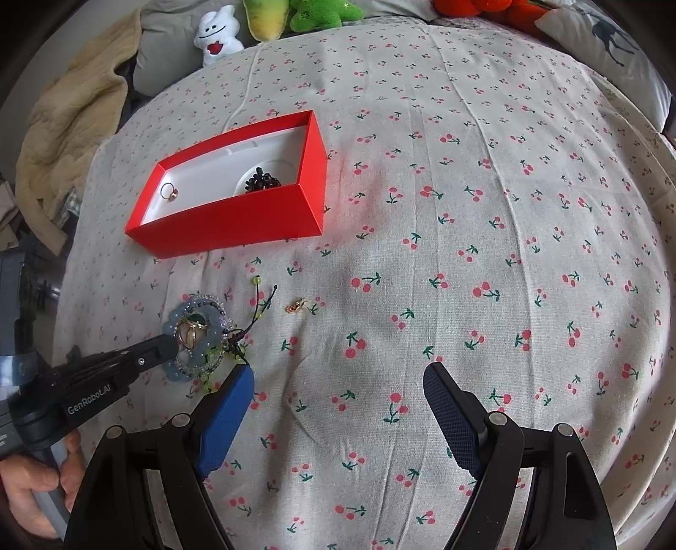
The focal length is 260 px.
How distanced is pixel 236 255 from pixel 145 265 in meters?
0.126

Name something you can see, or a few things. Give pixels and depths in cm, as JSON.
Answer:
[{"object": "loose gold earring", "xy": [295, 305], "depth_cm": 17.7}]

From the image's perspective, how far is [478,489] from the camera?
0.043m

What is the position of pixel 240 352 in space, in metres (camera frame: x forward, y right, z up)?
(0.171, -0.070, -0.038)

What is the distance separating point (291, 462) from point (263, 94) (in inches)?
16.73

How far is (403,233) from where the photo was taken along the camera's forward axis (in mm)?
171

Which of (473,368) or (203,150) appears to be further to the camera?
(203,150)

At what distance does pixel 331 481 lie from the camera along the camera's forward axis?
0.415ft

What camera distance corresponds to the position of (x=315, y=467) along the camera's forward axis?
13.0 cm

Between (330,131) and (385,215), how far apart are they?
0.125 metres

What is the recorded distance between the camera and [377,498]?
4.61 inches

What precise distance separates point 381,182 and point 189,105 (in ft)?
1.330

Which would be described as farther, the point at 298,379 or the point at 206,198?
the point at 206,198

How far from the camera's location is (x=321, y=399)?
0.146 metres

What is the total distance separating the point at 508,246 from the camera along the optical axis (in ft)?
0.503

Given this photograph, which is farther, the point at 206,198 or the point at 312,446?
the point at 206,198

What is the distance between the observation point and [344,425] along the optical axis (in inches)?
5.34

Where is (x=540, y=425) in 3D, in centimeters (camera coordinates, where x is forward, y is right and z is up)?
(11.1, 12.4, -7.8)
